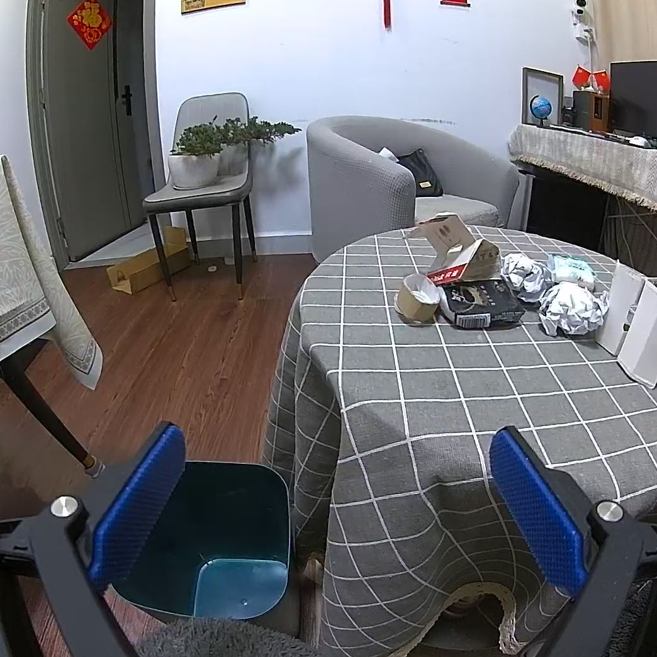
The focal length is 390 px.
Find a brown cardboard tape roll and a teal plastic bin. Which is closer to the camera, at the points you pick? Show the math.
Brown cardboard tape roll: at (417, 299), depth ≈ 31.7 cm
Teal plastic bin: at (219, 537), depth ≈ 58.0 cm
Depths: 31.7 < 58.0
Closer: brown cardboard tape roll
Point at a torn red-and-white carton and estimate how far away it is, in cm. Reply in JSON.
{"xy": [458, 254], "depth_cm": 34.8}
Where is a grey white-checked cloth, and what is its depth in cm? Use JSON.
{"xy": [464, 405], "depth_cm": 23.8}
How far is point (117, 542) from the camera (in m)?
0.062
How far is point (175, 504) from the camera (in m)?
0.511
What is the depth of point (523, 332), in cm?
31.3
